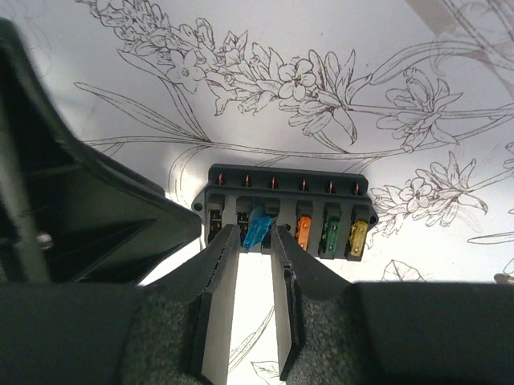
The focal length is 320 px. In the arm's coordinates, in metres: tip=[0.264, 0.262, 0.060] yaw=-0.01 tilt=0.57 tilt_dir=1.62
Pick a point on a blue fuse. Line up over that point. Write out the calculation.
Blue fuse: pixel (259, 226)
Spot straight below the gripper: (250, 215)
Gap right in the picture ~ 0.005 m
Gap up in the picture ~ -0.004 m
Picture right, in the arm's axes = (cos(yaw), sin(yaw)) = (cos(-0.01), sin(-0.01)) = (1.000, -0.010)
Picture up, in the arm's axes = (-sin(yaw), cos(yaw)) = (0.010, 1.000)
Move = gap right * picture right + gap up * picture up = 0.005 * (1.000, -0.010) + (-0.004) * (0.010, 1.000) = (0.005, -0.004) m
Goal = tip + move = (0.264, 0.262) + (0.005, -0.004) = (0.269, 0.258) m
Length of the move = sqrt(0.005**2 + (-0.004)**2) = 0.006 m
Lined up before the move (within 0.02 m)? 0.006 < 0.02, so yes
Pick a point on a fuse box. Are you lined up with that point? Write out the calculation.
Fuse box: pixel (325, 208)
Spot straight below the gripper: (250, 215)
Gap right in the picture ~ 0.040 m
Gap up in the picture ~ 0.004 m
Picture right, in the arm's axes = (cos(yaw), sin(yaw)) = (cos(-0.01), sin(-0.01)) = (1.000, -0.010)
Picture up, in the arm's axes = (-sin(yaw), cos(yaw)) = (0.010, 1.000)
Move = gap right * picture right + gap up * picture up = 0.040 * (1.000, -0.010) + 0.004 * (0.010, 1.000) = (0.040, 0.004) m
Goal = tip + move = (0.264, 0.262) + (0.040, 0.004) = (0.304, 0.266) m
Length of the move = sqrt(0.040**2 + 0.004**2) = 0.040 m
Lined up (within 0.02 m)? 0.040 >= 0.02, so no
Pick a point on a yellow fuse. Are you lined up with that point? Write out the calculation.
Yellow fuse: pixel (359, 228)
Spot straight below the gripper: (250, 215)
Gap right in the picture ~ 0.057 m
Gap up in the picture ~ -0.004 m
Picture right, in the arm's axes = (cos(yaw), sin(yaw)) = (cos(-0.01), sin(-0.01)) = (1.000, -0.010)
Picture up, in the arm's axes = (-sin(yaw), cos(yaw)) = (0.010, 1.000)
Move = gap right * picture right + gap up * picture up = 0.057 * (1.000, -0.010) + (-0.004) * (0.010, 1.000) = (0.057, -0.005) m
Goal = tip + move = (0.264, 0.262) + (0.057, -0.005) = (0.321, 0.257) m
Length of the move = sqrt(0.057**2 + (-0.005)**2) = 0.057 m
Lined up (within 0.02 m)? 0.057 >= 0.02, so no
